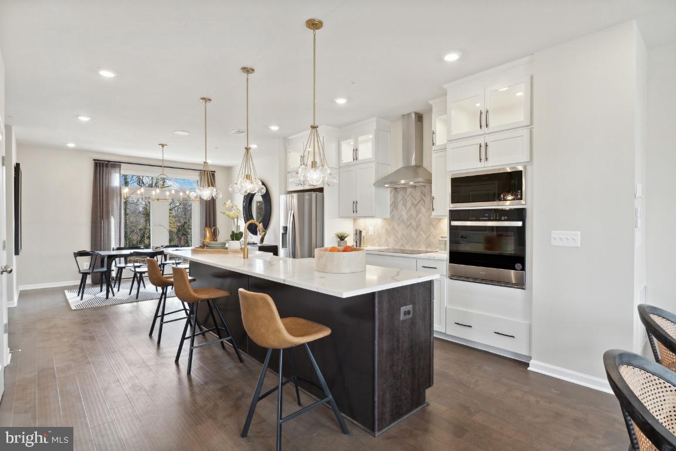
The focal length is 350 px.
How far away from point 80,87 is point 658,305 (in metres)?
5.89

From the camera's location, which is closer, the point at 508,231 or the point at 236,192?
the point at 508,231

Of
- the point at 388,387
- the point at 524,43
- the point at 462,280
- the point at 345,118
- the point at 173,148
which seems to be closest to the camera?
the point at 388,387

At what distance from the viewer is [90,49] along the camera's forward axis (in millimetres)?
2920

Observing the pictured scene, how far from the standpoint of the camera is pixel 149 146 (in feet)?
21.7

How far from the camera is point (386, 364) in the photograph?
85.0 inches

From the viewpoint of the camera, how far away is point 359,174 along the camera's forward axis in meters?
5.06

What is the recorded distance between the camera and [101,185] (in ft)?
23.6

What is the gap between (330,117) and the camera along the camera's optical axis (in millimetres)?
4832

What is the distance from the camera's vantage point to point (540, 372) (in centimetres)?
295

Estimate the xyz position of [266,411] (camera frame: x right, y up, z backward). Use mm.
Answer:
(-476, -1241, -2352)

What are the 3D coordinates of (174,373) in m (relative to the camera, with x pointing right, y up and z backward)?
(-1.37, -1.24, -2.96)

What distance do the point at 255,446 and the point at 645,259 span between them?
3348mm

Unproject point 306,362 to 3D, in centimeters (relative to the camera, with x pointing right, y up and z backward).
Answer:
(-23, -101, -262)

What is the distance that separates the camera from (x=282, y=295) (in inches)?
112

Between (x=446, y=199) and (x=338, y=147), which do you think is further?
(x=338, y=147)

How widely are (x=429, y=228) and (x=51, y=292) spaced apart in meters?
6.68

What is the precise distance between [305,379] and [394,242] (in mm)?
2826

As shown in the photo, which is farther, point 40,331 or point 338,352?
point 40,331

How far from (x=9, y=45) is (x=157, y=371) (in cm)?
292

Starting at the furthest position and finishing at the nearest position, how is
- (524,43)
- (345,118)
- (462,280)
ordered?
1. (345,118)
2. (462,280)
3. (524,43)

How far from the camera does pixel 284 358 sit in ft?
9.30

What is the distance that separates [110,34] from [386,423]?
11.2ft
